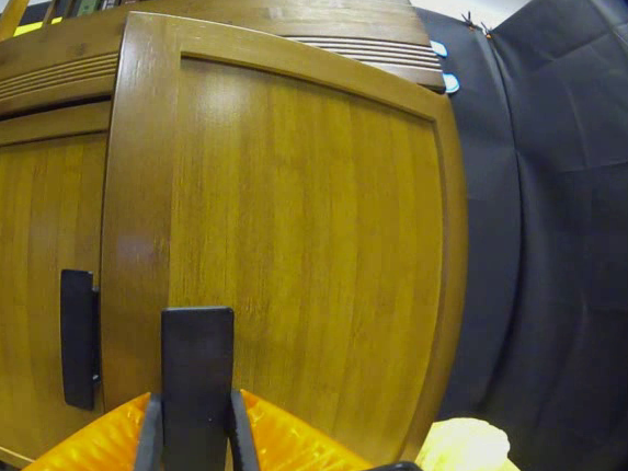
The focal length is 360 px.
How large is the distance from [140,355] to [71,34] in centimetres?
39.3

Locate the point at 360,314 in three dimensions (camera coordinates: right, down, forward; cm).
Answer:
(3.1, 5.5, 21.5)

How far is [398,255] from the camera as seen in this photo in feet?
0.771

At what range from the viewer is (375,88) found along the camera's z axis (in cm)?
23.1

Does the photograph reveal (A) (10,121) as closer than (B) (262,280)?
No

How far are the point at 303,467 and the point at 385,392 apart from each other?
0.172 m

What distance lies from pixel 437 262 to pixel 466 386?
902 mm

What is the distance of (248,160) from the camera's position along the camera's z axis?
0.174 metres

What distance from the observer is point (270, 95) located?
0.183m

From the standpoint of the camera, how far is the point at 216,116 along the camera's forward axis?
163 millimetres

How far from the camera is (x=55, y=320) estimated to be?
0.251 metres

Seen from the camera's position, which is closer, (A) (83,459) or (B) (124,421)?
(A) (83,459)

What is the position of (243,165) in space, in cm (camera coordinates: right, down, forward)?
(-3.4, -4.0, 17.2)

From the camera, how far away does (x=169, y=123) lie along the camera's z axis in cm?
14.6

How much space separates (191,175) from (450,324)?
0.237 metres

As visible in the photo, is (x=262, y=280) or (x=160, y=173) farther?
(x=262, y=280)

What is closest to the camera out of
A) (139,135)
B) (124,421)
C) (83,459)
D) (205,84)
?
(83,459)

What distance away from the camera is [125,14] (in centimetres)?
27.3

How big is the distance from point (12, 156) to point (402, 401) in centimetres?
44.7

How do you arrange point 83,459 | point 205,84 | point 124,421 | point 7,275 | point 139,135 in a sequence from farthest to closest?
point 7,275, point 205,84, point 139,135, point 124,421, point 83,459

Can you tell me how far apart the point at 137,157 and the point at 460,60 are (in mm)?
1150

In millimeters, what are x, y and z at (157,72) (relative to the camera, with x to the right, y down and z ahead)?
(-70, -92, 143)

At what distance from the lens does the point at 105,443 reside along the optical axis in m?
0.079
